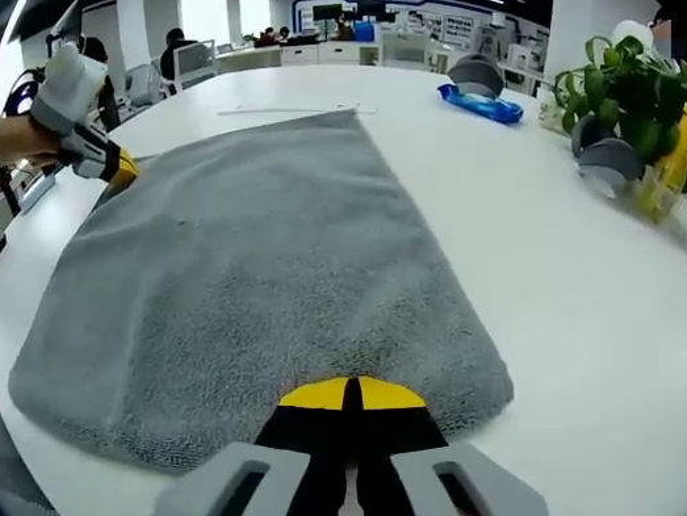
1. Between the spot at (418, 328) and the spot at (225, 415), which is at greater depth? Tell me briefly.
The spot at (418, 328) is the more distant one.
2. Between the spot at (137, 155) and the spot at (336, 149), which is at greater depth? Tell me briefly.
The spot at (137, 155) is the more distant one.
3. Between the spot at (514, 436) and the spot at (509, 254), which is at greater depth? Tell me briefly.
The spot at (509, 254) is the more distant one.
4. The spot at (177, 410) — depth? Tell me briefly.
Roughly 3.9in from the viewpoint.
